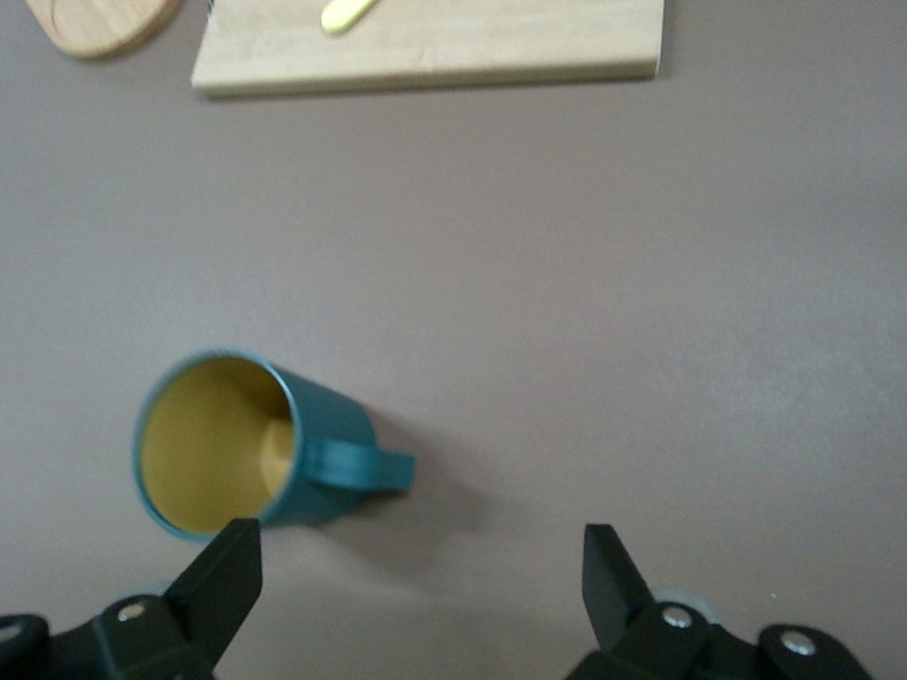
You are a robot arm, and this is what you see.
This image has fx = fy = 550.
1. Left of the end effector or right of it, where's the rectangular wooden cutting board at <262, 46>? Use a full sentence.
The side of the gripper that the rectangular wooden cutting board at <262, 46> is on is the left.
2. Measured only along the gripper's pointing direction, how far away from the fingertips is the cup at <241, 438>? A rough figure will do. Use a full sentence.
Ignoring sideways offset, the cup at <241, 438> is ahead of the fingertips along the gripper's axis by 14 centimeters.
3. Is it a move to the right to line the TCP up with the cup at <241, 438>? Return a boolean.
false
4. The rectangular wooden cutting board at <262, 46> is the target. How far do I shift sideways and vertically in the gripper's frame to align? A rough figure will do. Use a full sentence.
The in-plane displacement from the gripper axis to the rectangular wooden cutting board at <262, 46> amounts to 13 centimeters to the left and 26 centimeters up.
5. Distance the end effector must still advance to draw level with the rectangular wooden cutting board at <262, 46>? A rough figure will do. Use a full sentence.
In the pointing direction, the distance still to close between the jaws and the rectangular wooden cutting board at <262, 46> is 25 centimeters.
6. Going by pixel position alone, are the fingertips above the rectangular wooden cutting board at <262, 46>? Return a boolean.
False.
